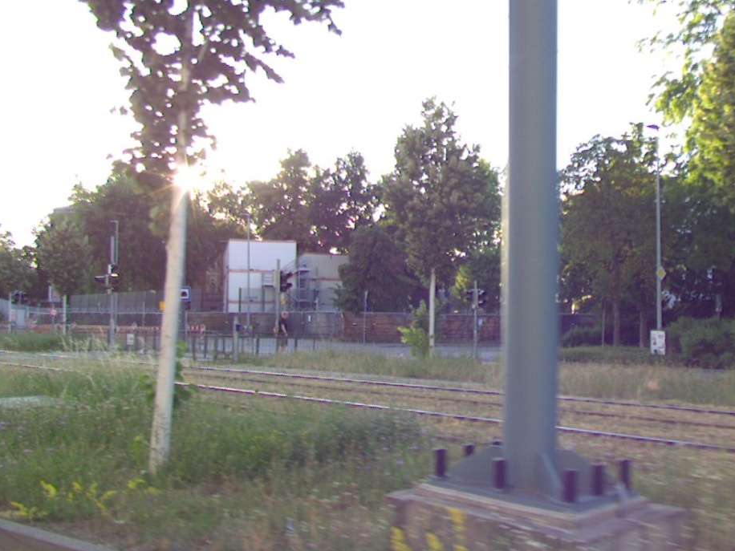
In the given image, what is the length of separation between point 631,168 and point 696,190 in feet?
11.4

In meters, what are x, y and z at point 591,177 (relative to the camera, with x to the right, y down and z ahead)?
(9.45, -4.00, 32.83)

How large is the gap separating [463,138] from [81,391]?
13805 millimetres

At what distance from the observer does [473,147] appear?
72.8ft

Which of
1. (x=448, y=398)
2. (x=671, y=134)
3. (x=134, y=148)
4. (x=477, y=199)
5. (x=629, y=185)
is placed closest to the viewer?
(x=134, y=148)

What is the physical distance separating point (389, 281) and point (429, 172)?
3892 centimetres

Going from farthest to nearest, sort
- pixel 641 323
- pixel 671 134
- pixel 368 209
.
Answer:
pixel 368 209 > pixel 641 323 > pixel 671 134

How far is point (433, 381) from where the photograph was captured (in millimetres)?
17619

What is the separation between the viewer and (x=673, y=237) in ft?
104

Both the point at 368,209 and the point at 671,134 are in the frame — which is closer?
the point at 671,134

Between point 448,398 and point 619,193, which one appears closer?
point 448,398

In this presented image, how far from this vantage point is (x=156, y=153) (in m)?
6.83

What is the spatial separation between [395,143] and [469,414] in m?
13.3

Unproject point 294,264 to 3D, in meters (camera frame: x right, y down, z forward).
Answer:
(-6.57, -0.99, 76.61)

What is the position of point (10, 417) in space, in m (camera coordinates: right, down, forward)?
(-3.68, 1.45, 8.85)

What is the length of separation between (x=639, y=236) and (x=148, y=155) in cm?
2685

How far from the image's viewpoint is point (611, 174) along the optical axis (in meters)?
33.4

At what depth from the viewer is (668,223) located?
108ft

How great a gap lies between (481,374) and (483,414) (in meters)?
6.92

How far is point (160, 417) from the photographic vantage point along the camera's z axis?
8978 mm

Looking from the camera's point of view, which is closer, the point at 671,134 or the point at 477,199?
the point at 477,199

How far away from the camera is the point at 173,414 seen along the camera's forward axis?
8.89m

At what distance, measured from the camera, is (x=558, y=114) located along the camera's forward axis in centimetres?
446
